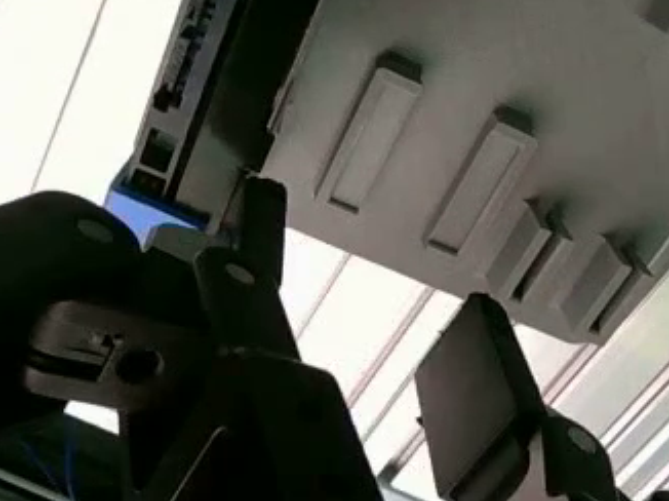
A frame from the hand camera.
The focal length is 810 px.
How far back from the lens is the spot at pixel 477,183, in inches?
12.2 in, roughly.
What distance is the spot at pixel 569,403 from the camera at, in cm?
37.3 cm from the camera.
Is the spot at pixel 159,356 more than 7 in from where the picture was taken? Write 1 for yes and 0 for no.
0
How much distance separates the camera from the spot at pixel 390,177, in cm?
The camera is 31.6 cm from the spot at pixel 390,177.
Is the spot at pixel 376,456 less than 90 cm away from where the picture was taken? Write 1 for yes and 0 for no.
1
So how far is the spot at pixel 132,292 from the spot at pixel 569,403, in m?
Estimated: 0.307 m.
